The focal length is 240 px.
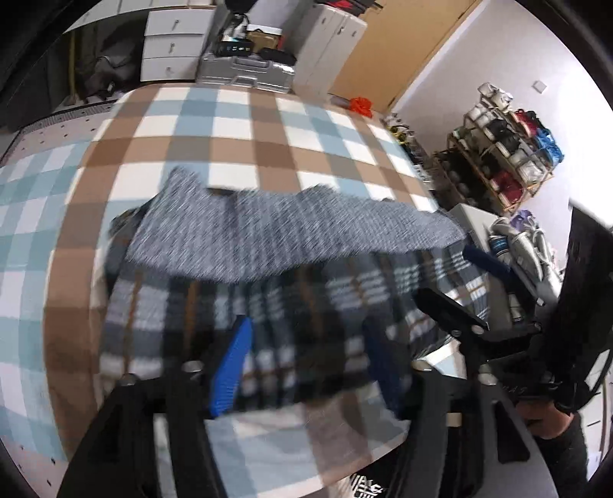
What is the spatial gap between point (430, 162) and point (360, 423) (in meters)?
1.700

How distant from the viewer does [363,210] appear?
20.1cm

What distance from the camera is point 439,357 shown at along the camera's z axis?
0.861 ft

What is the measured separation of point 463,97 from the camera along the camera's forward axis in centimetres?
115.7

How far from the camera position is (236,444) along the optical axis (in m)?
0.147

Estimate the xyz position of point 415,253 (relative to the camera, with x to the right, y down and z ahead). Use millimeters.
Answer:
(108, -9, 212)

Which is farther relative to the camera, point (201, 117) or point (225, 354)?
point (201, 117)

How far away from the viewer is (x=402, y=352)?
84mm

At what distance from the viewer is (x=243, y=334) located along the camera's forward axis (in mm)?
101

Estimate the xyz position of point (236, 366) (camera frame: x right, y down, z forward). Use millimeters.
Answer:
(-28, 42, 88)

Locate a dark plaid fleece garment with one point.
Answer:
(290, 306)

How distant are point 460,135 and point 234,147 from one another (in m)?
1.514

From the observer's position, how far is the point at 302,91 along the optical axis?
1039 mm

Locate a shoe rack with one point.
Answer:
(509, 153)

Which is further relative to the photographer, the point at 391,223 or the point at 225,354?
the point at 391,223

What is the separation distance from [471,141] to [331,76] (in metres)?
0.948

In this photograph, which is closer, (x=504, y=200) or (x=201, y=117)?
(x=201, y=117)

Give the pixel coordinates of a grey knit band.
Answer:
[290, 233]

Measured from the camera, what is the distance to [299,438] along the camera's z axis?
0.166 meters

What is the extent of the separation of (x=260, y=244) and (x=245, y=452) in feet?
0.560

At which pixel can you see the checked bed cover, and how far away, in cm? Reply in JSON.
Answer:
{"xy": [238, 130], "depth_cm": 30.7}
